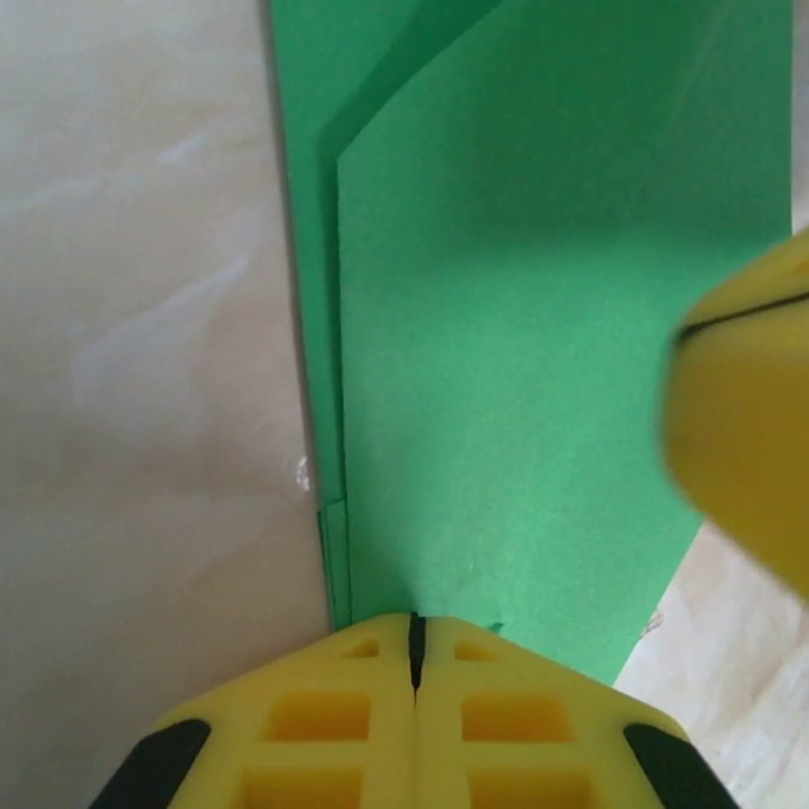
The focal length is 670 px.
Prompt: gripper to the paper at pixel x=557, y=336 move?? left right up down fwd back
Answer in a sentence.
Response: That's 2.0 cm right, 4.0 cm up and 2.1 cm forward.

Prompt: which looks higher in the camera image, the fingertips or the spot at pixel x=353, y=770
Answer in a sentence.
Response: The fingertips are higher in the camera image.

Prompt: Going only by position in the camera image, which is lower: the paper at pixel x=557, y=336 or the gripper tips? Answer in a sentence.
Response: In the camera image, the gripper tips appear lower than the paper at pixel x=557, y=336.

